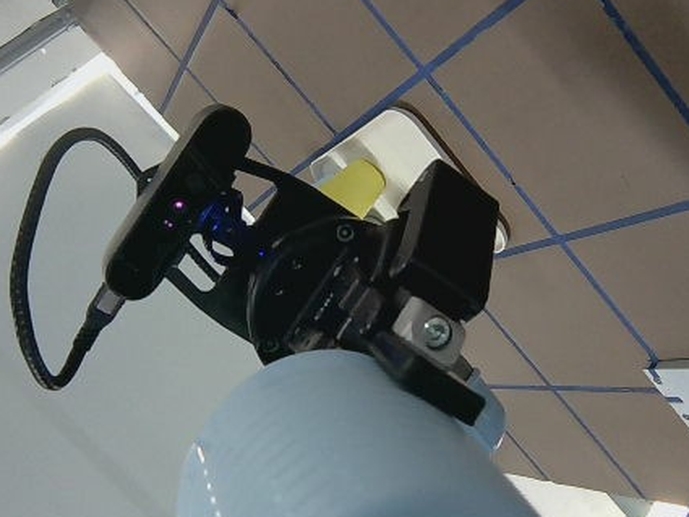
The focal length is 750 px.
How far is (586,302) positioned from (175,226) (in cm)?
68.8

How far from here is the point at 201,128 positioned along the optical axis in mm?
294

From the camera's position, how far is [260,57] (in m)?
1.01

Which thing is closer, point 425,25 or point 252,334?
point 252,334

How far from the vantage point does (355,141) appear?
0.99m

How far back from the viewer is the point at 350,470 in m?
0.15

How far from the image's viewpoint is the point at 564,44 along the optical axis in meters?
0.64

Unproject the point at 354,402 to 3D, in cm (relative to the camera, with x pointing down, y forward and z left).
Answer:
(3.3, 17.0, -0.2)

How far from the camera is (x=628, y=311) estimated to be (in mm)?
842

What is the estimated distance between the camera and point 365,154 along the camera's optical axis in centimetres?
99.4

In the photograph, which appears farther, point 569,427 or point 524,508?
point 569,427

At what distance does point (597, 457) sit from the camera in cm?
115.2

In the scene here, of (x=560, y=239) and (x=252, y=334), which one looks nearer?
(x=252, y=334)

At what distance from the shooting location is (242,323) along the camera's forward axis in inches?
12.71

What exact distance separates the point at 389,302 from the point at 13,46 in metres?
1.31

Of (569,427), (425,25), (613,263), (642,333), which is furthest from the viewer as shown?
(569,427)

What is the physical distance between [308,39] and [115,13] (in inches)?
19.13

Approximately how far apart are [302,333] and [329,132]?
0.78m

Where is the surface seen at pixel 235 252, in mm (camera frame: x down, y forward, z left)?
(-3, 314, 45)

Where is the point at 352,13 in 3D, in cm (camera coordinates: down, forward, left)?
(-26.3, 81.4, -0.9)

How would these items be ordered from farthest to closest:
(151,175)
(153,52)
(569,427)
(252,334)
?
(153,52) > (569,427) > (151,175) > (252,334)

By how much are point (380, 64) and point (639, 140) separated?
0.31 metres

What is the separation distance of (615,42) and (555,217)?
0.25m
